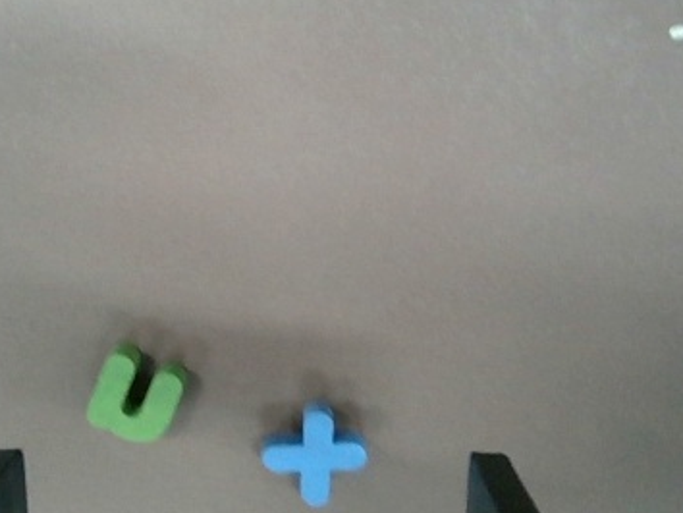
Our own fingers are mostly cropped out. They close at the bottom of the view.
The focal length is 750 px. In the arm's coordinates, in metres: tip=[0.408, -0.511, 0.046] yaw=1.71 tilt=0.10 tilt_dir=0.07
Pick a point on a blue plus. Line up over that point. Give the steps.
Blue plus: pixel (323, 450)
Going straight down, the gripper lands at: (259, 389)
Gap right in the picture ≈ 0.018 m
Gap up in the picture ≈ -0.016 m
Picture right, in the arm's axes = (cos(yaw), sin(yaw)) = (cos(1.71), sin(1.71)) = (-0.139, 0.990)
Picture up, in the arm's axes = (-sin(yaw), cos(yaw)) = (-0.990, -0.139)
Move = gap right × picture right + gap up × picture up = 0.018 × (-0.139, 0.990) + (-0.016) × (-0.990, -0.139) = (0.013, 0.020) m
New position = tip + move = (0.408, -0.511) + (0.013, 0.020) = (0.421, -0.491) m
Distance to move = √(0.013² + 0.020²) = 0.024 m
Lined up before the move (within 0.02 m)? 0.024 ≥ 0.02, so no
